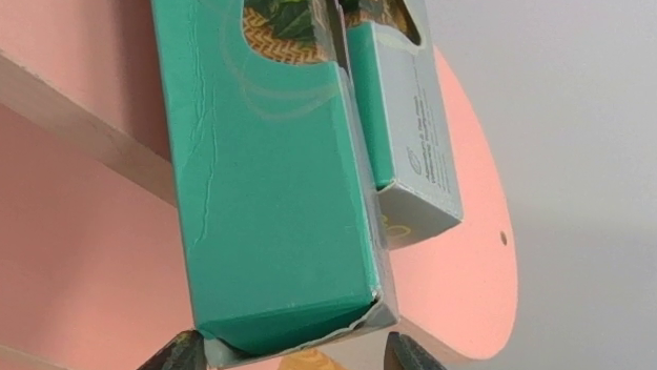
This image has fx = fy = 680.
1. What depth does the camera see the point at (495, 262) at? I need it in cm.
I'd estimate 36.6 cm.
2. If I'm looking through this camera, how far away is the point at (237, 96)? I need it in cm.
14.9 cm or so.
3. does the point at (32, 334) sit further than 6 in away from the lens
Yes.
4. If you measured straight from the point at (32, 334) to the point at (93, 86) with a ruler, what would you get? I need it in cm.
They're about 19.1 cm apart.
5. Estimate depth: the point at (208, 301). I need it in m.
I'd estimate 0.135 m.
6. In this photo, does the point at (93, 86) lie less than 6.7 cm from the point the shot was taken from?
No.
